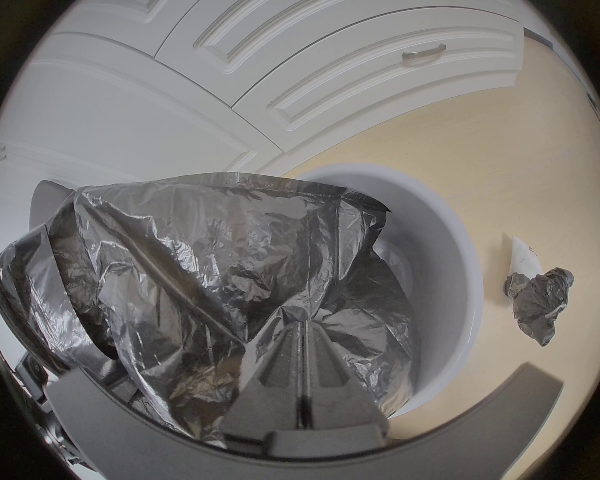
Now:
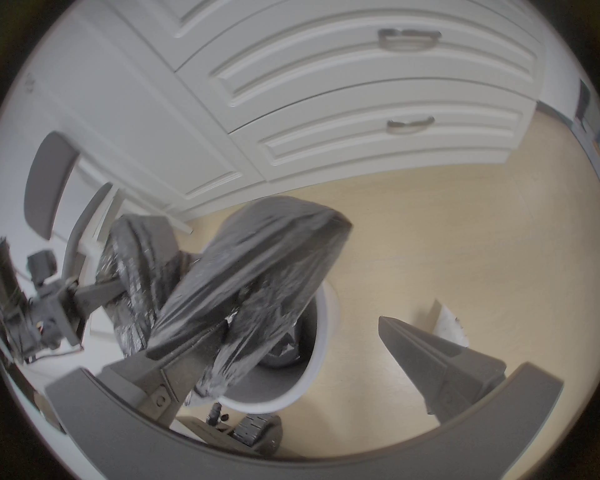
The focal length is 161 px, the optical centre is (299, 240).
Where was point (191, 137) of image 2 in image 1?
[190, 125]
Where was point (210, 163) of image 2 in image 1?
[218, 150]
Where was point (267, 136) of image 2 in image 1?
[277, 97]
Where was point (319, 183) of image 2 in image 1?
[342, 141]
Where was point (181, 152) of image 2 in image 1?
[182, 148]
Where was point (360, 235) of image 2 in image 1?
hidden
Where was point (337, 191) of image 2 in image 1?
[366, 143]
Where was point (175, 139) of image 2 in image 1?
[173, 134]
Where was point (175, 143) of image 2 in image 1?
[174, 140]
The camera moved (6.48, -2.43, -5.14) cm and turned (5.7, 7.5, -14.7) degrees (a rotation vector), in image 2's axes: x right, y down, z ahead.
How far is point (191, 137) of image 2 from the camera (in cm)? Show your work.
Same point in image 1: (190, 125)
Lens distortion: too large to triangulate
Depth by eye ≈ 31.1 cm
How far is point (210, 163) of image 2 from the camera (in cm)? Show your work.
Same point in image 1: (218, 150)
Lens distortion: too large to triangulate
Depth by eye ≈ 40.3 cm
